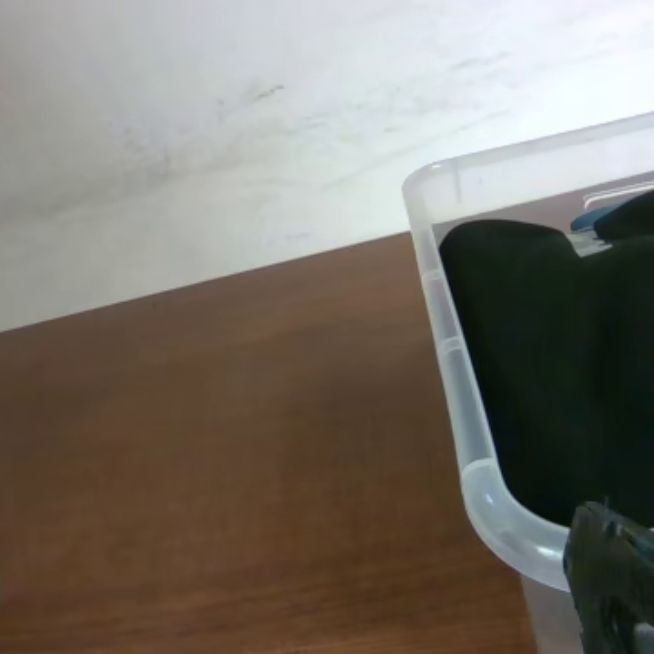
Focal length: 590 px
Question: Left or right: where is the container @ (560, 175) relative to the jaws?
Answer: right

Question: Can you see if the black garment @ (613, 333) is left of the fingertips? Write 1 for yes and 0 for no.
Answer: 0

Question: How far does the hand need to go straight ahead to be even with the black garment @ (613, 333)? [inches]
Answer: about 4 inches

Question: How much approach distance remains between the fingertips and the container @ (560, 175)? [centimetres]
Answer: about 27 centimetres

